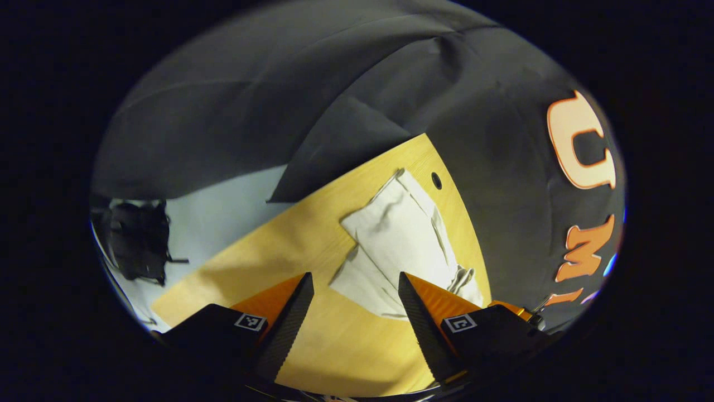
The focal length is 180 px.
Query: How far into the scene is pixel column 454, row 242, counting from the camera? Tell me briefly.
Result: Estimated at 41.6cm.
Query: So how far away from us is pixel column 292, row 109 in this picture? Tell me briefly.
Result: 36.9cm from the camera.
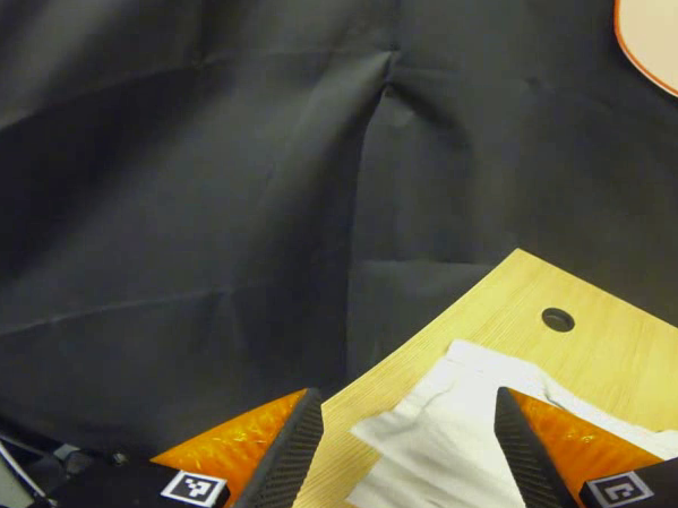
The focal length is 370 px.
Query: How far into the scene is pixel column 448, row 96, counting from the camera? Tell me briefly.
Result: Estimated at 34.0cm.
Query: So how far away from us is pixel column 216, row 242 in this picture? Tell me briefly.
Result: 45.8cm from the camera.
